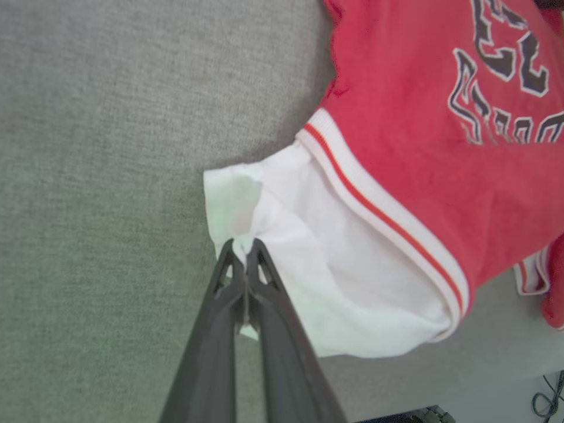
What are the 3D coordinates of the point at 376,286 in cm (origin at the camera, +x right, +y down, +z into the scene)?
(3.9, 3.1, 12.6)

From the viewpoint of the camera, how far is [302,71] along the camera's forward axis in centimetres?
13.0

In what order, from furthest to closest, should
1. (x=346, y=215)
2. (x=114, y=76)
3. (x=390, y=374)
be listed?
(x=390, y=374)
(x=346, y=215)
(x=114, y=76)

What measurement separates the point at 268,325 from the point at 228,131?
79mm

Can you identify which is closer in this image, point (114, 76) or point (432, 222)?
point (114, 76)

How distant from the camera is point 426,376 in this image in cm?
19.2

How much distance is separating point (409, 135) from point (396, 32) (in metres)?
0.050

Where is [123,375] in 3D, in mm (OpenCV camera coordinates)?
(-64, 67, 110)

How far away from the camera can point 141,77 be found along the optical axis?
10.1 cm

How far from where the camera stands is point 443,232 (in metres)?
0.133

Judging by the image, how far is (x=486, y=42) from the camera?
183mm

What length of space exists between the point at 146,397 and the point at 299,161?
0.118 m

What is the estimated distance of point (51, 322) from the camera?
9.6 cm

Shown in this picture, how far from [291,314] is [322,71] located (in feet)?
0.372

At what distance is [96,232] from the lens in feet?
0.322

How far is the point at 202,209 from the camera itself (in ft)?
0.374

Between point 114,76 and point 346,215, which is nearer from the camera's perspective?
point 114,76
